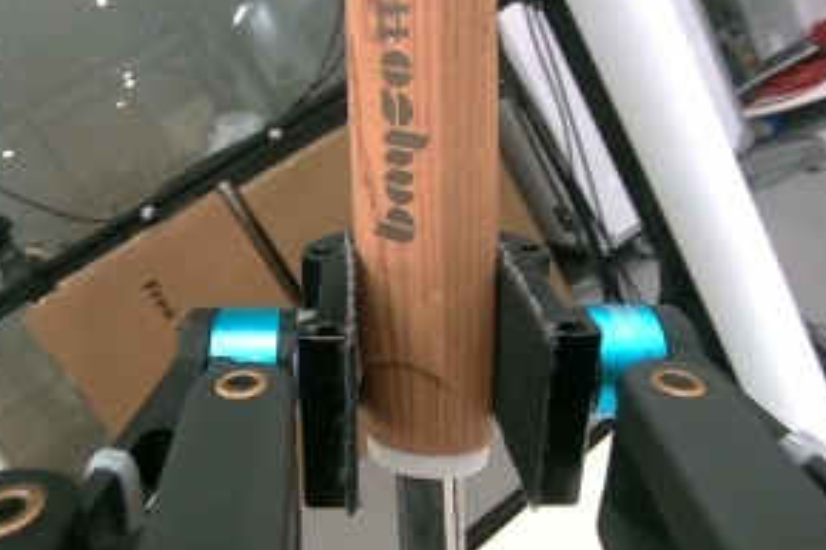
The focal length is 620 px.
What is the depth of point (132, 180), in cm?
242.8
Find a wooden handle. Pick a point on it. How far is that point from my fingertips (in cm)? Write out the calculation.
Where the fingertips would meet: at (405, 296), depth ≈ 11.2 cm
Wooden handle: at (442, 155), depth ≈ 9.0 cm
Forward = object depth - fingertip depth = 9.0 - 11.2 = -2.2 cm
Right of the fingertips ≈ 0.4 cm
Down from the fingertips ≈ -2.2 cm
Total distance = √(forward² + right² + down²) = √((-2.2)² + 0.4² + (-2.2)²) = 3.1 cm
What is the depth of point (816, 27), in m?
2.30
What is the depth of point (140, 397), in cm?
172.7
